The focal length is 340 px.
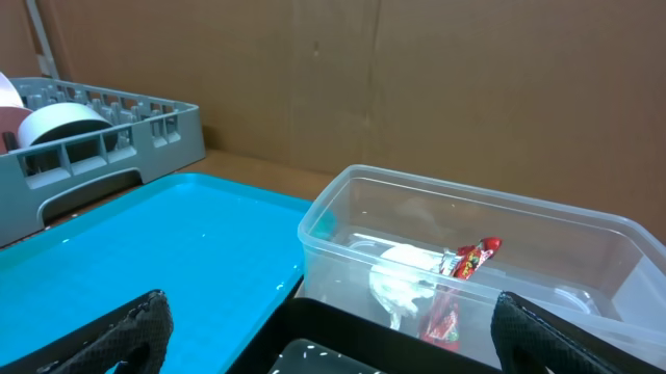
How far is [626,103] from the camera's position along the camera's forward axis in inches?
18.16

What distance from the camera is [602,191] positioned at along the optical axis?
20.28 inches

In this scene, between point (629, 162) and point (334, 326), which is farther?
point (629, 162)

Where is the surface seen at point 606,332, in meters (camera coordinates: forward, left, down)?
(0.223, -0.184, 0.098)

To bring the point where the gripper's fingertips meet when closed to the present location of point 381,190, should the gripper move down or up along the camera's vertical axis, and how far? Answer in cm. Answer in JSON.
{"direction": "up", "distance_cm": 2.9}

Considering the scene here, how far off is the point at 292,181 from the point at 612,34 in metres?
0.513

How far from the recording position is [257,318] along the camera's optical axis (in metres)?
0.324

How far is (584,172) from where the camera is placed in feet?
1.685

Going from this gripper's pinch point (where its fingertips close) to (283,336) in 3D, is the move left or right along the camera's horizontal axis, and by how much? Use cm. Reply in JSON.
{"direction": "left", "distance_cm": 4.0}

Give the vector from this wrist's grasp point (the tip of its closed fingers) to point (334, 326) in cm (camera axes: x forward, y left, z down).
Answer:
(19.2, -0.4, 8.6)

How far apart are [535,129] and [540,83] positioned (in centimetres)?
6.8

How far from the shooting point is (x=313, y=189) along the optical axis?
0.600 metres

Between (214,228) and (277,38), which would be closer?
(214,228)

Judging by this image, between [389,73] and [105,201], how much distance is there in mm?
485

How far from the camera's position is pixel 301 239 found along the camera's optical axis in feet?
0.948

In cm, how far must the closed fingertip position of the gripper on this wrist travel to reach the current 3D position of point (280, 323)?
21.5

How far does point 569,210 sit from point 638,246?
64mm

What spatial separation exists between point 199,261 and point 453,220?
306mm

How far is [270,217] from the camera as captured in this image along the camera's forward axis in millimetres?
493

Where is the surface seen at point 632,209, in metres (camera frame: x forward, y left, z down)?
(0.510, -0.461, 0.036)

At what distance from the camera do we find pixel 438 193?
1.318 ft

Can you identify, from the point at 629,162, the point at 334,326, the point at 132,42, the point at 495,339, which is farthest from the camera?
the point at 132,42

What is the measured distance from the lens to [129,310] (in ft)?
0.256

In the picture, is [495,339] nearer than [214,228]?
Yes

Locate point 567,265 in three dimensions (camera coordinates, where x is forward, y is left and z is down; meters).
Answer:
(0.385, -0.274, 0.092)

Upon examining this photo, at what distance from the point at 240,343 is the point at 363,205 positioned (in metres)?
0.216

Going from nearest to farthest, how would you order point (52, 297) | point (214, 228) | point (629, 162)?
point (52, 297), point (214, 228), point (629, 162)
